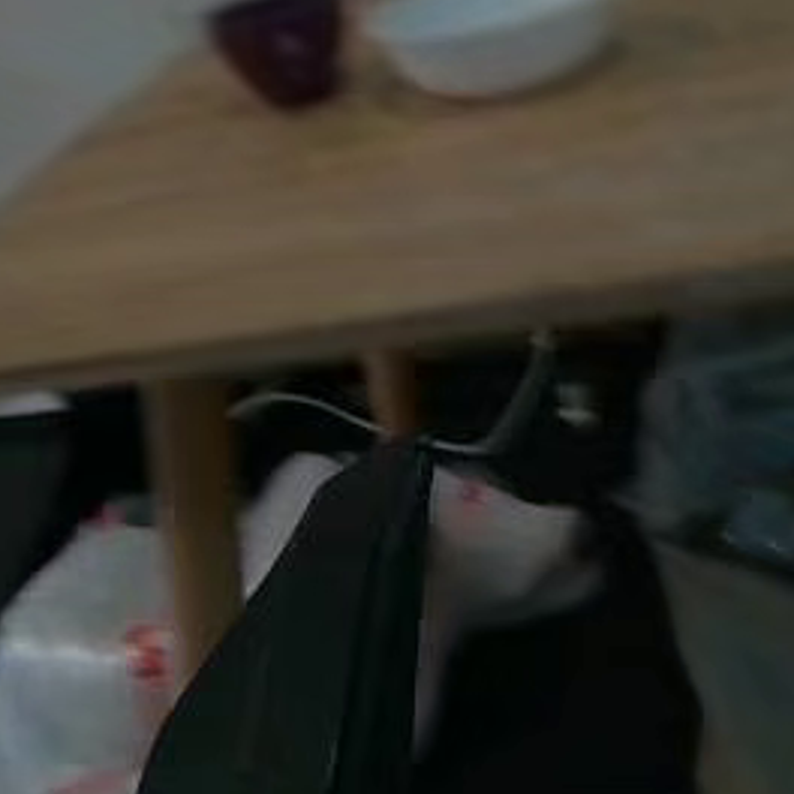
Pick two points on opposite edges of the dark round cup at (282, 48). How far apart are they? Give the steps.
Real size: about 7.1 cm
Edge pixels: (228, 59), (340, 37)
Apparent size = sqrt((340 - 228)^2 + (59 - 37)^2) = 114 px
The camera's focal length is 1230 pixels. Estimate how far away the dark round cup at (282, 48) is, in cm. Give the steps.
Distance from the camera = focal length * real size / apparent size = 1230 * 7.1 / 114 = 76.6 cm
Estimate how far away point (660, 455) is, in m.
0.82
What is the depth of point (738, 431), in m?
0.80
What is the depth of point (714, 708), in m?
0.82
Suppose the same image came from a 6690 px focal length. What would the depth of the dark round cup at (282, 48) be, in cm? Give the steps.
Distance from the camera = focal length * real size / apparent size = 6690 * 7.1 / 114 = 416.7 cm
